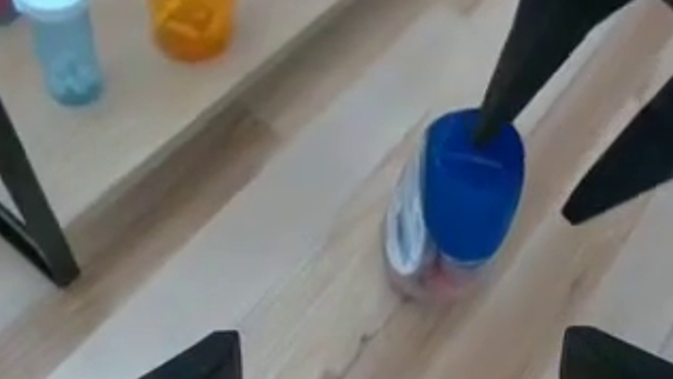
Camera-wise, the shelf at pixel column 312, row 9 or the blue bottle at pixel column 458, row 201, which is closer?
blue bottle

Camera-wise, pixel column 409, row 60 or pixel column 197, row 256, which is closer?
pixel column 197, row 256

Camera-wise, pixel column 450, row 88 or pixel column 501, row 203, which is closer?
pixel column 501, row 203

